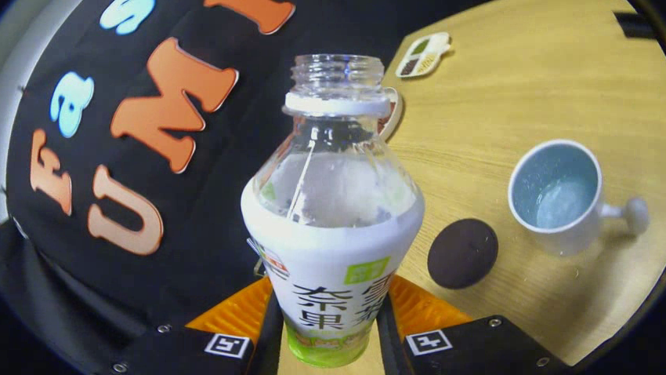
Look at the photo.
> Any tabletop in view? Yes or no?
yes
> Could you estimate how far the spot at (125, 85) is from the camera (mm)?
about 515 mm
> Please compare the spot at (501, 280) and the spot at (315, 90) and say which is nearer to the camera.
the spot at (315, 90)
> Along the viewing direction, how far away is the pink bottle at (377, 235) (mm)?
pink bottle not found
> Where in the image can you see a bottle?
(332, 219)
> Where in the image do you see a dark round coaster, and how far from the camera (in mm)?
(461, 254), 317 mm
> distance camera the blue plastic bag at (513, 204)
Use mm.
not in view
